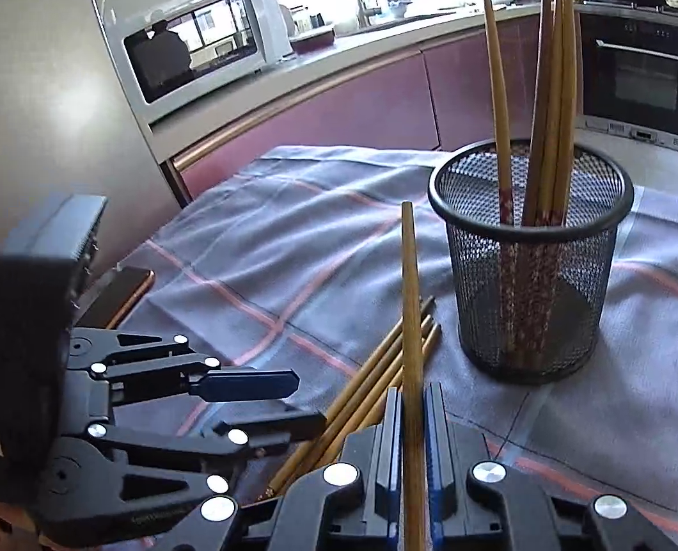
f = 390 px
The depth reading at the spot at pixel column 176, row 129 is 59.9 cm.
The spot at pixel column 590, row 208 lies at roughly 15.7 cm from the camera.
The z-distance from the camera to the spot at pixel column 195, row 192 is 65.6 cm.
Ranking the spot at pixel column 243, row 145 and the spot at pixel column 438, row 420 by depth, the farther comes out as the spot at pixel column 243, row 145.
